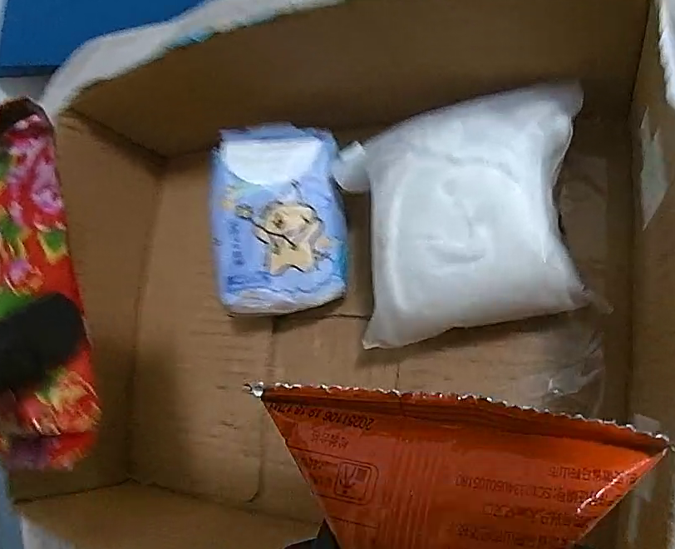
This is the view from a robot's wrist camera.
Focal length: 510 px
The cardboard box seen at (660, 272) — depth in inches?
6.4

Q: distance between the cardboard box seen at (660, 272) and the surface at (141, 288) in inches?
12.7

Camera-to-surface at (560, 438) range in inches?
3.0

